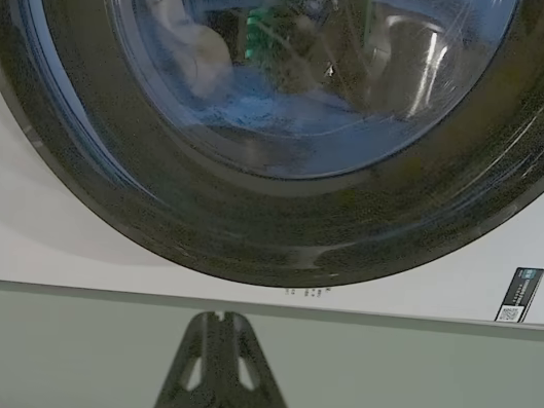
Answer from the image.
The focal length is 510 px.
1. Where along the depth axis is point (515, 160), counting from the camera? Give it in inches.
Approx. 15.9 in.
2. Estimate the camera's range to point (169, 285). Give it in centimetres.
Approx. 52.0 cm.
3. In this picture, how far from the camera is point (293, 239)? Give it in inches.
Approx. 17.4 in.
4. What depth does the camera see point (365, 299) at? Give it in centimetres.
Approx. 50.3 cm.
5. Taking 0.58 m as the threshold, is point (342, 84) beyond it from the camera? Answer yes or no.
No.
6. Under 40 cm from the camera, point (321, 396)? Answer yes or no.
No.
